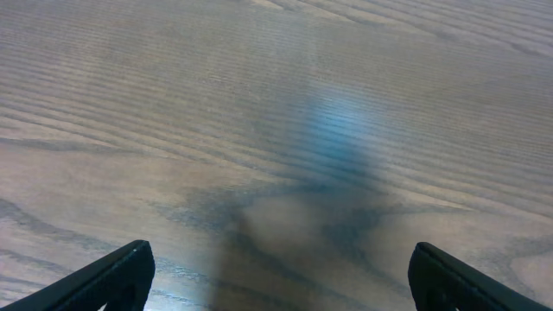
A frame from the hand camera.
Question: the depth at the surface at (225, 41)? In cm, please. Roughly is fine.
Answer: 26 centimeters

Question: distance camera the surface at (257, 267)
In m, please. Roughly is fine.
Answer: 0.18 meters

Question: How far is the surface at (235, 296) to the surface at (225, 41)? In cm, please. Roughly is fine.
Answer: 21 centimeters

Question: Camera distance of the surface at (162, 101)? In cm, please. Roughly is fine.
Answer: 23 centimeters

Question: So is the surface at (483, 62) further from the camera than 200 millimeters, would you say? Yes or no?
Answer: yes

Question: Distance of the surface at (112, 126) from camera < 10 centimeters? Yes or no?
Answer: no

